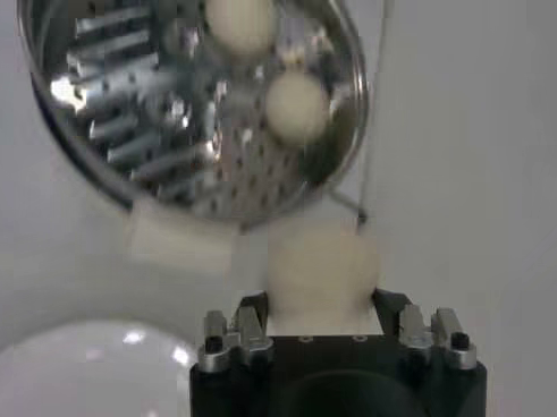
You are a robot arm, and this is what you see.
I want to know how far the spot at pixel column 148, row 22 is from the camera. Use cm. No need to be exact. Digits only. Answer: 37
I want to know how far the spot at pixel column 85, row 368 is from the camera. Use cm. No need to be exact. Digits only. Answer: 42
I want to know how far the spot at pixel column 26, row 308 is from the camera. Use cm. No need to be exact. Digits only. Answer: 42
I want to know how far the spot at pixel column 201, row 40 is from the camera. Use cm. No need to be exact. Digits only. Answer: 39
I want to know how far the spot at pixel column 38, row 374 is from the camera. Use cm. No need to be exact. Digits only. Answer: 40
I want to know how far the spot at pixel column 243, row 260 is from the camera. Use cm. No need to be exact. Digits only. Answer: 53
